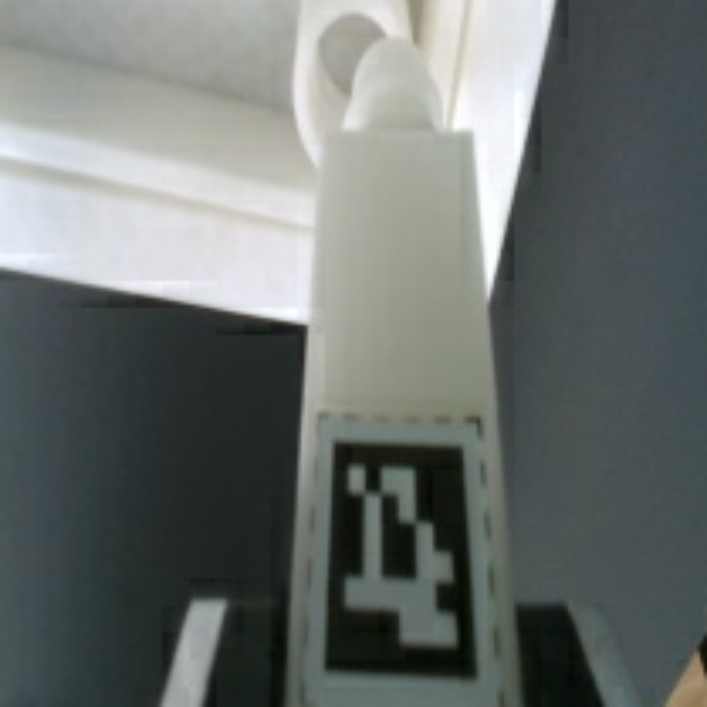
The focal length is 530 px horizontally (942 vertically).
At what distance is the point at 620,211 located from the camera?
19.1 cm

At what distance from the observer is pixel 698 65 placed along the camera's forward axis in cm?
17.1

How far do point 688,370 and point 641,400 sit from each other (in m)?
0.02

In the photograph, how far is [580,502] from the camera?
0.25 meters

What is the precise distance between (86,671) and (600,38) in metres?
0.32

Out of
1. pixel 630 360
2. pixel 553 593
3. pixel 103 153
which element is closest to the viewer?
pixel 103 153

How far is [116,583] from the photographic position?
0.926 feet

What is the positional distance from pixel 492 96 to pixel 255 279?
7.8 centimetres

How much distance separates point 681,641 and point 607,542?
7.4 cm

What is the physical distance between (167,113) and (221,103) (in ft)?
0.06

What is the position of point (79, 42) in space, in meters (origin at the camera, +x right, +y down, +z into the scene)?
(-0.086, -0.055, 0.169)

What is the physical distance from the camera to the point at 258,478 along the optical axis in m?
0.25

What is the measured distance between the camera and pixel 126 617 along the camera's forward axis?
29.4 cm

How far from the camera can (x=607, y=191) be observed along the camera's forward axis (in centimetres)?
18.9

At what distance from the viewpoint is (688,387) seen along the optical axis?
0.22m

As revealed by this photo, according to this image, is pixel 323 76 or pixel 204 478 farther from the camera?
pixel 204 478

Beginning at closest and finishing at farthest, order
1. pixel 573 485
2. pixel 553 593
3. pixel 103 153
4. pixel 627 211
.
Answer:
1. pixel 103 153
2. pixel 627 211
3. pixel 573 485
4. pixel 553 593

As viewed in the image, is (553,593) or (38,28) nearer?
(38,28)

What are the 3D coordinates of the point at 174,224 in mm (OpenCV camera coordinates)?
(-55, -22, 164)

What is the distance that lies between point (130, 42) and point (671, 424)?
22.8 centimetres

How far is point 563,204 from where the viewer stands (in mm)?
191

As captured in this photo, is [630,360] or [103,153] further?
[630,360]

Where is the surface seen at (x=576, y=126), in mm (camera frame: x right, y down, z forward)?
(75, -43, 179)
